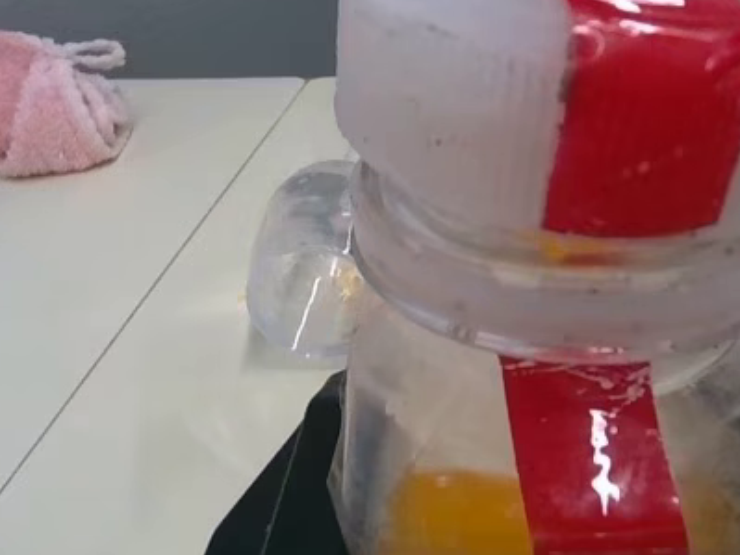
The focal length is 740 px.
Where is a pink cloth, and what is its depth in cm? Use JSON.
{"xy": [12, 101], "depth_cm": 46.8}
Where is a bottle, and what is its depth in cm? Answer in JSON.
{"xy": [588, 487], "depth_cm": 5.8}
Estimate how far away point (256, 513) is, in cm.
6.6
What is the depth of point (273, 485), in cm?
6.8
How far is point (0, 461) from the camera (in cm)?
27.6
